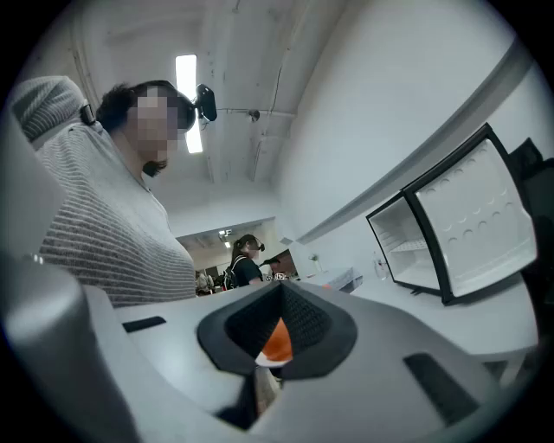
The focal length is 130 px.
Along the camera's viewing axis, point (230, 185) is 274 cm out.
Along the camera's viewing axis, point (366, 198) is 125 cm out.
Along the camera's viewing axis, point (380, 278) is 79 cm out.
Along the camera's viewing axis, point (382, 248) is 65 cm out.
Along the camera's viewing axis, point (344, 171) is 127 cm out.
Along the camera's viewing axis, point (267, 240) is 383 cm out.
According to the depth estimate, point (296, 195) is 221 cm from the camera.
